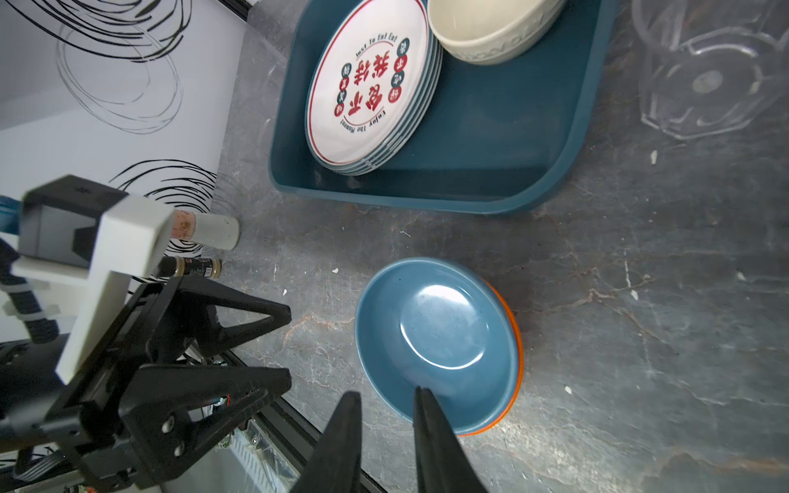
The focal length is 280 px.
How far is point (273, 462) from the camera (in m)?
0.385
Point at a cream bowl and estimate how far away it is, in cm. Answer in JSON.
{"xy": [511, 24], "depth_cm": 19.4}
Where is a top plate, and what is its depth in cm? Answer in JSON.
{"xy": [371, 65], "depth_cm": 33.4}
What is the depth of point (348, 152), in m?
0.328
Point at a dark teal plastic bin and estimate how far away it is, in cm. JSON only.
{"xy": [486, 158], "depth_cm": 25.8}
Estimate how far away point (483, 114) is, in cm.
26.4
